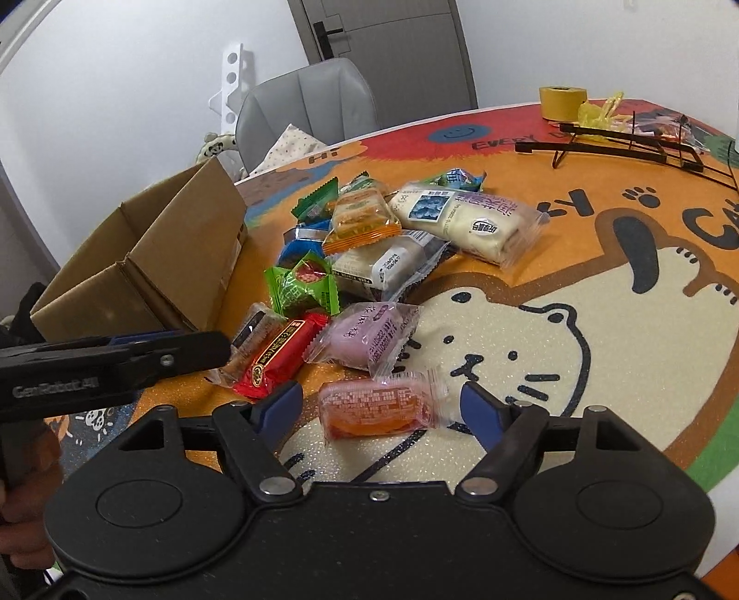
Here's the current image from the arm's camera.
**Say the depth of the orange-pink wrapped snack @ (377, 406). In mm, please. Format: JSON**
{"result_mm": 152}

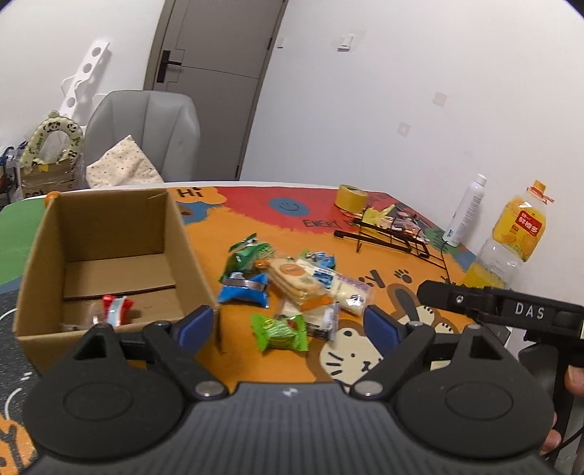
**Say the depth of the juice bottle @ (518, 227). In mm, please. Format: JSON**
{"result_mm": 402}

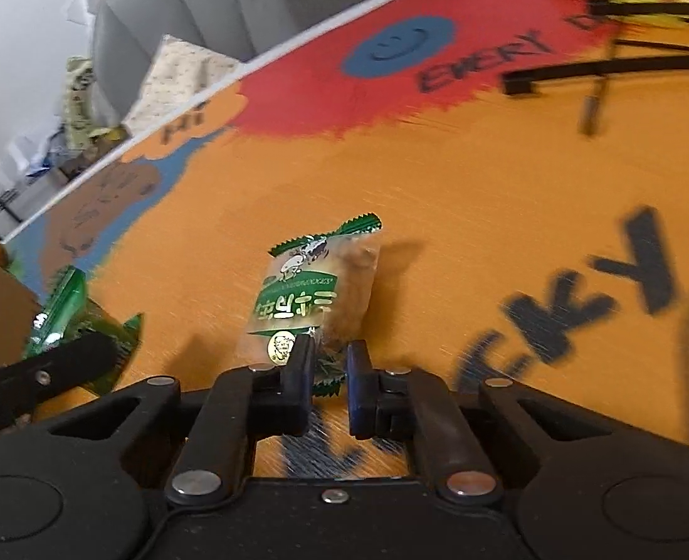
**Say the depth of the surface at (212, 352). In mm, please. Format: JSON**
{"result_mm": 225}

